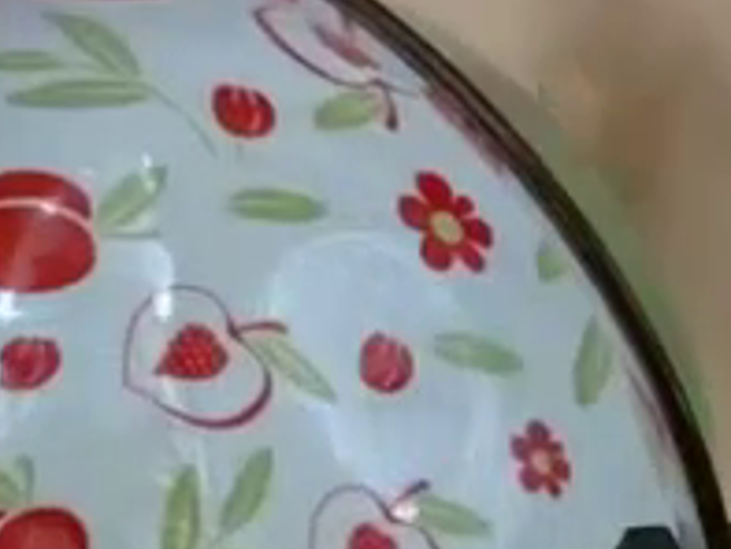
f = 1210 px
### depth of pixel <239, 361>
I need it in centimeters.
Its depth is about 14.8 centimeters.

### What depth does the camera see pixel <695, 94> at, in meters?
About 0.172 meters from the camera.

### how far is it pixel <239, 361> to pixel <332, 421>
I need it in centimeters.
approx 1.4 centimeters

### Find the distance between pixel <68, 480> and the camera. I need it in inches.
I'd say 6.1 inches.

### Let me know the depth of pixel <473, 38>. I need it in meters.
The depth is 0.175 meters.

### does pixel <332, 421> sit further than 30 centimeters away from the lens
No.

